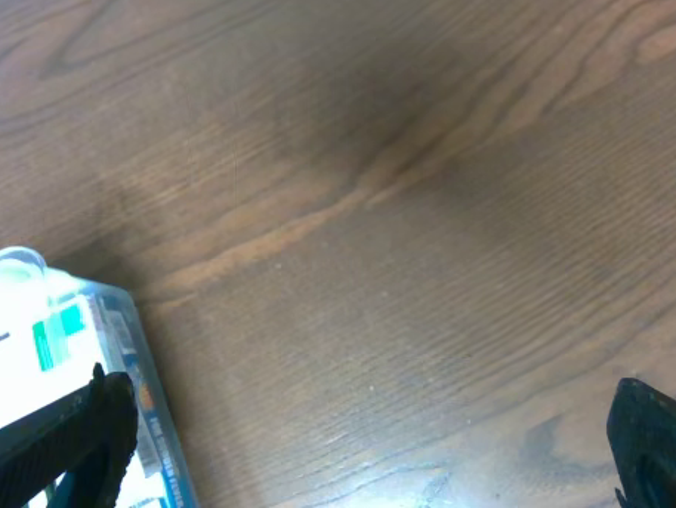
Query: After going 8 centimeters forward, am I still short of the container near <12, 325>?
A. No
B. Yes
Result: B
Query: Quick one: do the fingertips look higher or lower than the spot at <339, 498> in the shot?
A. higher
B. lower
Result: A
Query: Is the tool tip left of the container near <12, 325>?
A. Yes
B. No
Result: B
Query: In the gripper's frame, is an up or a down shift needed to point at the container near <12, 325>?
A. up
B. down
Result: B
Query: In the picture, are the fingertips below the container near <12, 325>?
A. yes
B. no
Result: A
